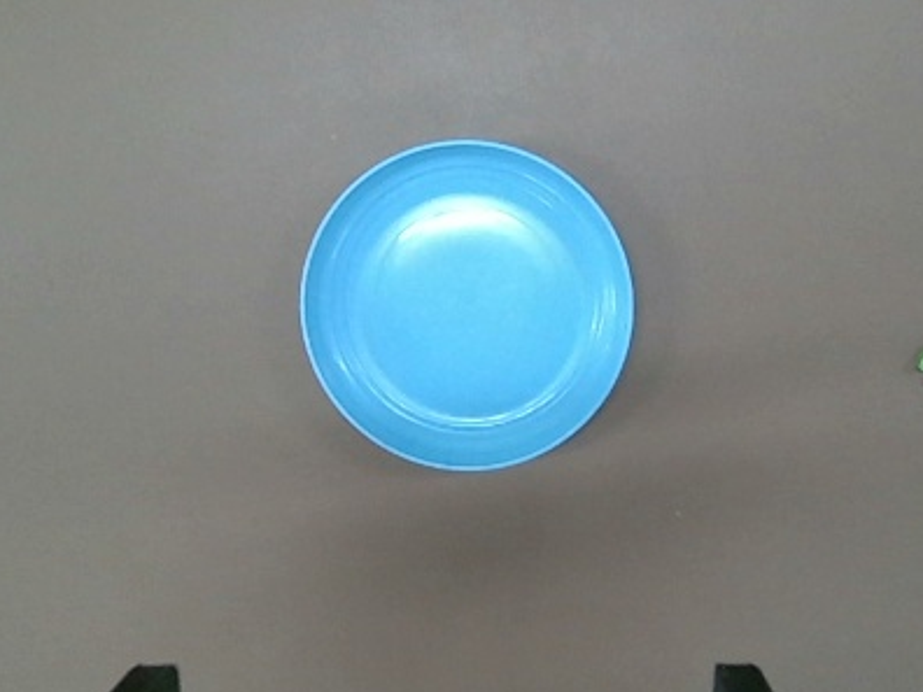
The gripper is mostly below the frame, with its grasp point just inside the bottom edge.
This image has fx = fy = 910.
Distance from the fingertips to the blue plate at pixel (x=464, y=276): 400 mm.
